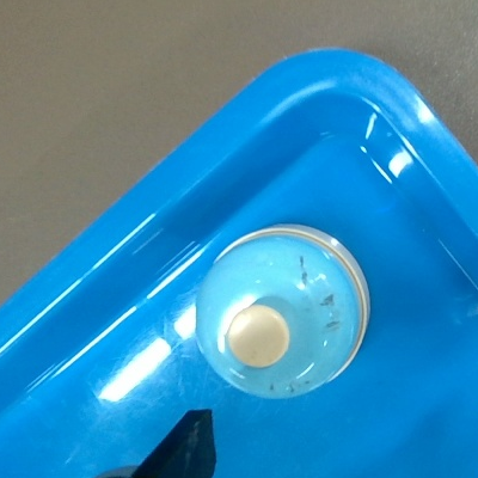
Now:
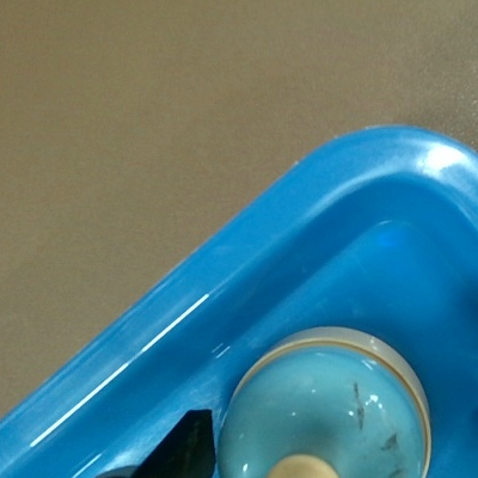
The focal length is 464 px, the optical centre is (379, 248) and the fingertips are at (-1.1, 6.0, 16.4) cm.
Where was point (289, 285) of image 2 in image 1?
[254, 187]
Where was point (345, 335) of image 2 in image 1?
[300, 228]
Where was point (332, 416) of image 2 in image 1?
[282, 280]
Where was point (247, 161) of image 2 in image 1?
[217, 85]
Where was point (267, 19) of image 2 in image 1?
out of view
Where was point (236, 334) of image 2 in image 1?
[210, 228]
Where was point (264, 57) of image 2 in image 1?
out of view
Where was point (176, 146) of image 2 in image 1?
[155, 70]
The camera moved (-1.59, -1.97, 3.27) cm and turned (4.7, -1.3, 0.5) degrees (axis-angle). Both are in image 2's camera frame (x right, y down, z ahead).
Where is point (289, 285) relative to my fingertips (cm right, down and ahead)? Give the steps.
Same point in image 1: (254, 187)
Lens distortion: small
Without the rotation = (254, 187) rotated by (-4.7, 1.3, -0.5) degrees = (266, 227)
Shift in y = 227 - 285 = -58 px
Pixels from centre = 227 - 248 = -21 px
Depth = (focal length · move down - pixels from centre · move ahead) / shift = (464 · (-1.97) - (-21) · 3.27) / (-58) = (-914.08 - (-68.67)) / (-58) = -845.41 / (-58) = 14.6 cm
Right of the camera = (x - centre x) · depth / focal length = (289 - 379) · 14.6 / 464 = -2.8 cm
Down from the camera = (y - centre y) · depth / focal length = (285 - 248) · 14.6 / 464 = 1.2 cm
From the fingertips = (right, down, depth) - fingertips = (-2.8, 1.2, 14.6) - (-1.1, 6.0, 16.4) = (-1.7, -4.8, -1.8) cm
Is that point where the fingertips would close? no
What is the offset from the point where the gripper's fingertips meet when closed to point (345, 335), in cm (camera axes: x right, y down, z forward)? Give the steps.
Same point in image 1: (300, 228)
Lens distortion: small
Without the rotation = (300, 228) rotated by (-4.7, 1.3, -0.5) degrees = (311, 267)
Shift in y = 267 - 335 = -68 px
Pixels from centre = 267 - 248 = 19 px
Depth = (focal length · move down - pixels from centre · move ahead) / shift = (464 · (-1.97) - 19 · 3.27) / (-68) = (-914.08 - 62.13) / (-68) = -976.21 / (-68) = 14.4 cm
Right of the camera = (x - centre x) · depth / focal length = (345 - 379) · 14.4 / 464 = -1.1 cm
Down from the camera = (y - centre y) · depth / focal length = (335 - 248) · 14.4 / 464 = 2.7 cm
From the fingertips = (right, down, depth) - fingertips = (-1.1, 2.7, 14.4) - (-1.1, 6.0, 16.4) = (0.0, -3.3, -2.0) cm
Is that point where the fingertips would close? no
